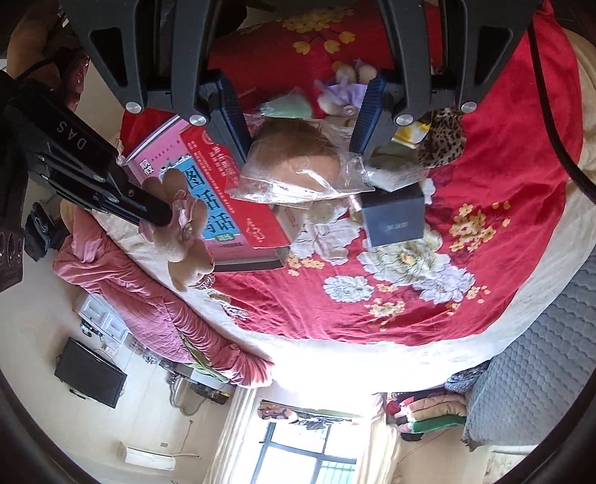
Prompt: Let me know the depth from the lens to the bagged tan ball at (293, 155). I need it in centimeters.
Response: 9.0

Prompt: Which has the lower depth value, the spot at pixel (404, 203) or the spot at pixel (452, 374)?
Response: spot at pixel (404, 203)

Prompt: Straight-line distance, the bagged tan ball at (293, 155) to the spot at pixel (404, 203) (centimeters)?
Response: 18.3

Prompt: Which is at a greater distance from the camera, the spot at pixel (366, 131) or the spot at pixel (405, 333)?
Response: spot at pixel (405, 333)

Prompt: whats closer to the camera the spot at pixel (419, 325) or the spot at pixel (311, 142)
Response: spot at pixel (311, 142)

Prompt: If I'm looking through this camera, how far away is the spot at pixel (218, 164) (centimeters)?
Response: 21.9

